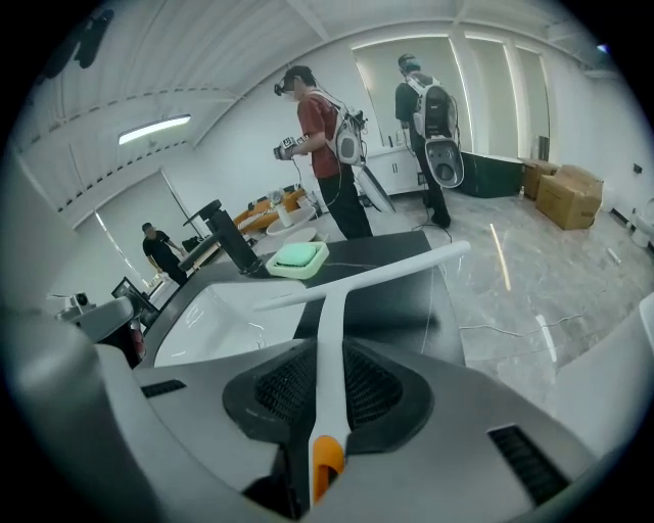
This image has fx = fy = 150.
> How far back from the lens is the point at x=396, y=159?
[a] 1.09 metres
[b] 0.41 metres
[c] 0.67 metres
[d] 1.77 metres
d
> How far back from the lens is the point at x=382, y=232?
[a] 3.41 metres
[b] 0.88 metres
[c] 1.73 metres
c
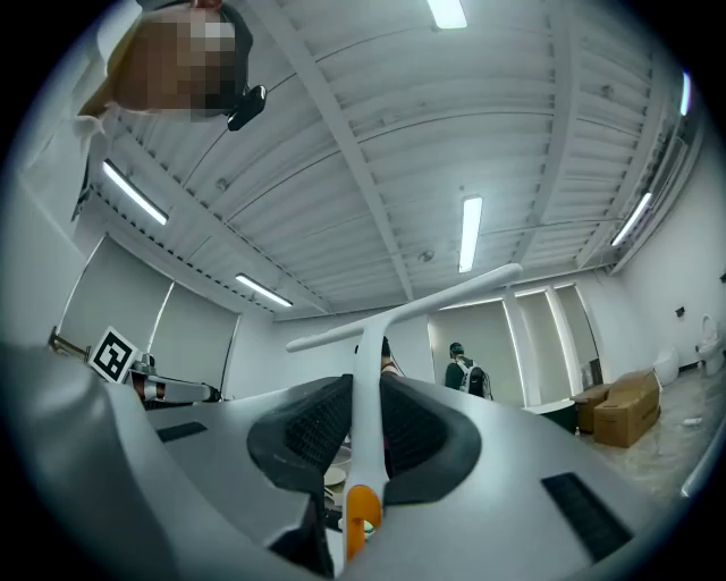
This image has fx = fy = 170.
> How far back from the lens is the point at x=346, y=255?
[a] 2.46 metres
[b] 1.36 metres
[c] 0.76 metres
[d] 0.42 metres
a
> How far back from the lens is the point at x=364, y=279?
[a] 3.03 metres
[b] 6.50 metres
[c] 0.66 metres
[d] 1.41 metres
a
